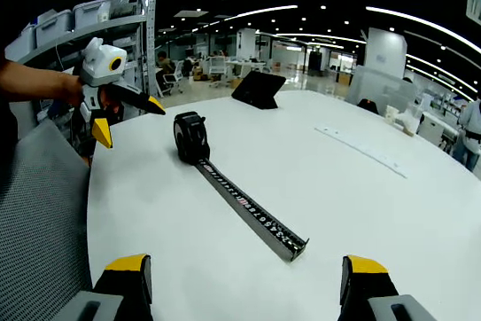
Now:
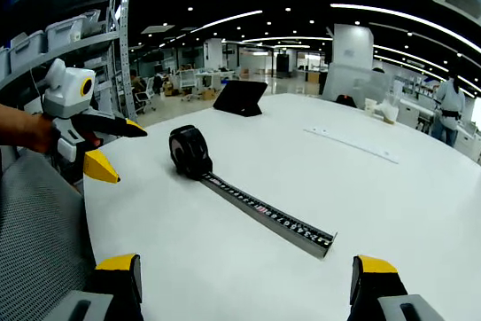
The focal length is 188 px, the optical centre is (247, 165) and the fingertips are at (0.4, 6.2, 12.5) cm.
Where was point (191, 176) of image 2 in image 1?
[187, 160]
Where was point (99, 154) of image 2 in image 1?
[105, 124]
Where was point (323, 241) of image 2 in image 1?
[293, 244]
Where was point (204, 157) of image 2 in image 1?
[202, 143]
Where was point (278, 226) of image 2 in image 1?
[254, 221]
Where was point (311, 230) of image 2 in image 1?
[284, 230]
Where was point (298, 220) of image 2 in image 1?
[274, 218]
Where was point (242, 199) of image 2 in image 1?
[228, 188]
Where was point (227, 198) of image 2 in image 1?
[215, 185]
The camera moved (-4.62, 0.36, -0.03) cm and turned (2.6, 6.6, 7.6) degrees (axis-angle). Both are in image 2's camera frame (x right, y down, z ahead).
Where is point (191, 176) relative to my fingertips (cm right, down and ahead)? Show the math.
Match in image 1: (187, 160)
Lens distortion: small
Corrected for the turn = (187, 160) rotated by (-2.6, -6.6, -7.6) degrees = (163, 178)
Parallax in x = 163 - 191 = -28 px
Pixels from centre = 163 - 247 = -84 px
Depth = (focal length * move right - pixels from centre * move ahead) / parallax = (188 * (-4.62) - (-84) * (-0.03)) / (-28) = (-868.56 - 2.52) / (-28) = -871.08 / (-28) = 31.1 cm
Right of the camera: about -9.5 cm
Down from the camera: about 1.8 cm
Offset = (right, down, depth) - fingertips = (-9.5, 1.8, 31.1) - (0.4, 6.2, 12.5) = (-9.9, -4.4, 18.6) cm
Between the fingers? no
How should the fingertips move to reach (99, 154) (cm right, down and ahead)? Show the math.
Match in image 1: (105, 124)
Lens distortion: too large to triangulate
Depth by eye: about 15.6 cm
Right of the camera: about -15.9 cm
Down from the camera: about -1.1 cm
Offset = (right, down, depth) - fingertips = (-15.9, -1.1, 15.6) - (0.4, 6.2, 12.5) = (-16.3, -7.3, 3.1) cm
Between the fingers? no
